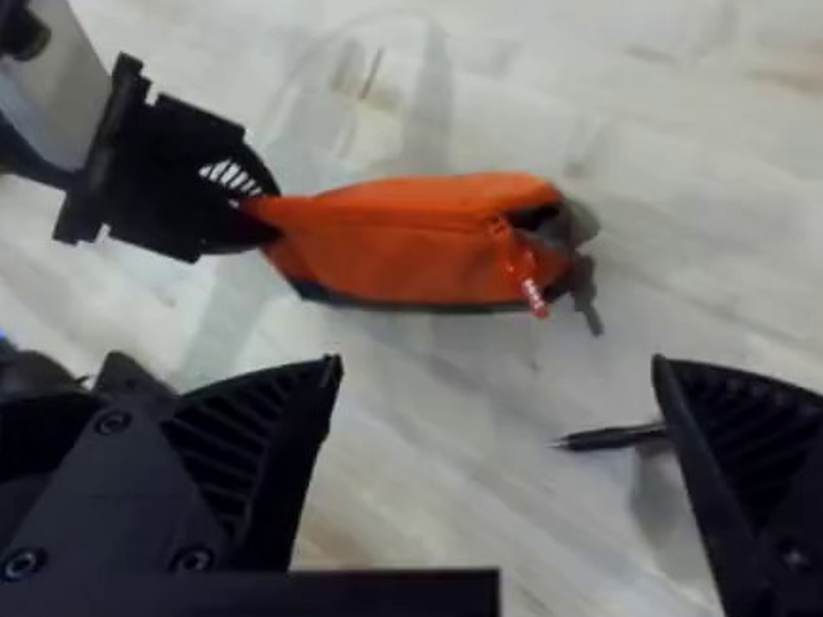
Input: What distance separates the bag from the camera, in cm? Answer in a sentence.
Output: By my estimate, the bag is 39.0 cm from the camera.
